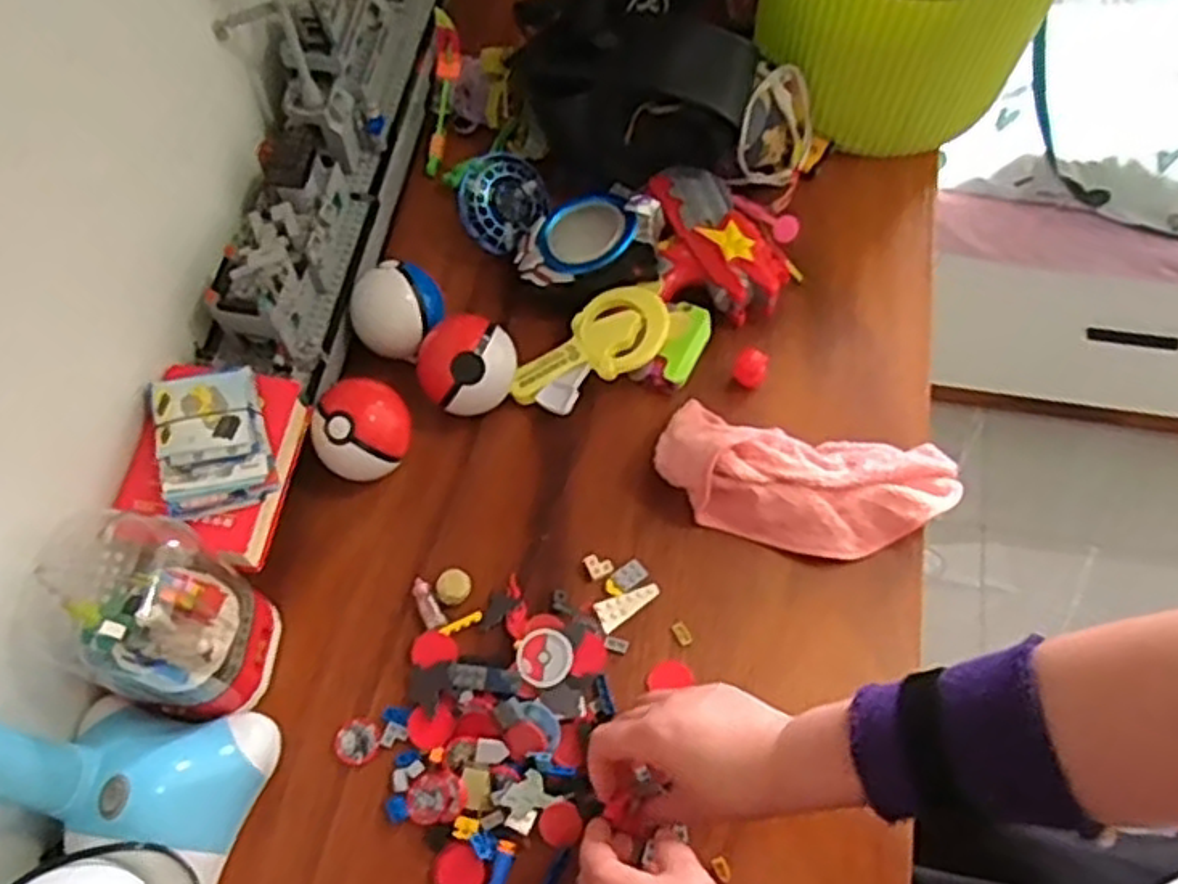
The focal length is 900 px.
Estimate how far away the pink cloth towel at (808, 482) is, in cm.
64.9
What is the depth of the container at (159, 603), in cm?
57.0
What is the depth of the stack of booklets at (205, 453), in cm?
60.6
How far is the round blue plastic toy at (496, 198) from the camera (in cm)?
76.4
